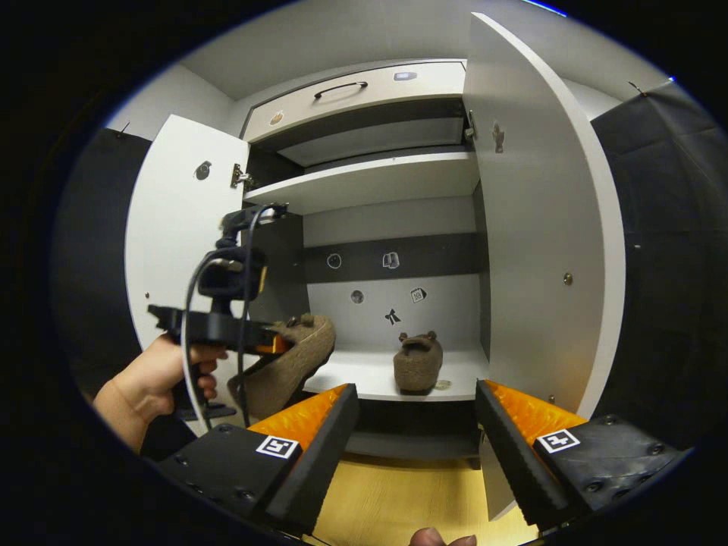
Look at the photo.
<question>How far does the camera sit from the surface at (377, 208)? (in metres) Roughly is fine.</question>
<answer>Roughly 0.66 metres.</answer>
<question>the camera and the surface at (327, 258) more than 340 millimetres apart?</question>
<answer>Yes.</answer>
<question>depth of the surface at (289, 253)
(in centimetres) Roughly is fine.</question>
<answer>Around 66 centimetres.</answer>
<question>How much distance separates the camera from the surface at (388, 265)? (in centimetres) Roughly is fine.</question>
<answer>66 centimetres, roughly.</answer>
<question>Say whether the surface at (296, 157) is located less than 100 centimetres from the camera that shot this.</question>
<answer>Yes.</answer>
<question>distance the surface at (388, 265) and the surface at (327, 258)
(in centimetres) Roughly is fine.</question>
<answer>Just about 19 centimetres.</answer>
